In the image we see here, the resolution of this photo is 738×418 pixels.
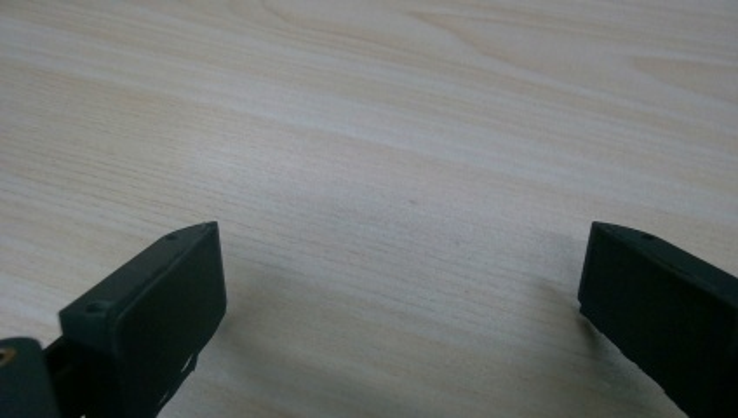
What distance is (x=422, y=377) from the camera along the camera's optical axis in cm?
9.5

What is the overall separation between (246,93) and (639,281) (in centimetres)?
13.0

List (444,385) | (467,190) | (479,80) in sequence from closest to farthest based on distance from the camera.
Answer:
1. (444,385)
2. (467,190)
3. (479,80)

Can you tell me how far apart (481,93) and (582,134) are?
0.037m

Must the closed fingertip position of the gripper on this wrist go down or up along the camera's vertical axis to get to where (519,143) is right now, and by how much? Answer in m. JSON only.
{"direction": "up", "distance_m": 0.030}

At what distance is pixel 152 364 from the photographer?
6.0cm

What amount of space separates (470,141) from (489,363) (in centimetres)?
6.9

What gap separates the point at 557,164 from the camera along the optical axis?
12.2 centimetres

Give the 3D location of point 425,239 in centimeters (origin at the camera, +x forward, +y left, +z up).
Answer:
(11.1, -1.7, -0.9)

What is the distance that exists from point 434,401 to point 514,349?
0.98 inches

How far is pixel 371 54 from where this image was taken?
0.146 metres

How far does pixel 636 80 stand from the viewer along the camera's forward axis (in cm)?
13.7

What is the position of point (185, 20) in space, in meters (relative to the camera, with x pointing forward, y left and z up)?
(0.158, 0.077, 0.080)

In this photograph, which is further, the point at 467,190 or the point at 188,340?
the point at 467,190

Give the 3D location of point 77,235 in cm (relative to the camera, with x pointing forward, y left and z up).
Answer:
(11.2, 8.7, -0.8)

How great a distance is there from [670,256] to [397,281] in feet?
0.201

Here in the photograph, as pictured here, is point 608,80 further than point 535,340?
Yes

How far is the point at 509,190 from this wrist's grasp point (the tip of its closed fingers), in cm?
3.9

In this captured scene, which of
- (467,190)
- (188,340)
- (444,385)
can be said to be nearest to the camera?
(188,340)

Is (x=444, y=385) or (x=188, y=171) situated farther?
(x=188, y=171)

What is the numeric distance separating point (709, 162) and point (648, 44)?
0.180ft

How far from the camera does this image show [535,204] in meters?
0.116

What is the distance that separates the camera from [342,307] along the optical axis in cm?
10.3

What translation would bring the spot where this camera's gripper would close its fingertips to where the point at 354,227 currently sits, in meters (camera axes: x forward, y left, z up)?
(0.001, 0.013, 0.003)

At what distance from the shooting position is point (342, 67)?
143 mm

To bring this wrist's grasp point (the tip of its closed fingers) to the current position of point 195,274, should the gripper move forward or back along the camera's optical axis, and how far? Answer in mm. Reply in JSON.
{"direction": "back", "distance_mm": 40}

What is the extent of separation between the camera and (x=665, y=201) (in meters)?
0.116
